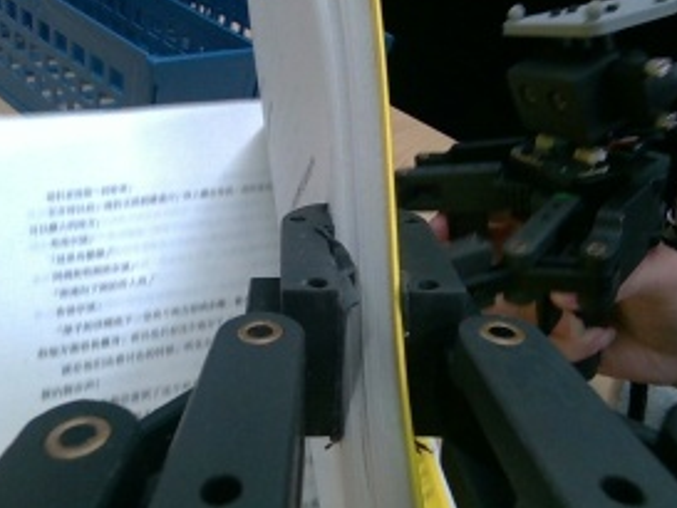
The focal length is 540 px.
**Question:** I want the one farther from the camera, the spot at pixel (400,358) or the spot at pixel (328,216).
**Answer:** The spot at pixel (328,216).

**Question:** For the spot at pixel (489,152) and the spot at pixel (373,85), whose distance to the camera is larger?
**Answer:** The spot at pixel (489,152).

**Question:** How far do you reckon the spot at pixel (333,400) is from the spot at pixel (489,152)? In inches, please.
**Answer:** 7.5 in.

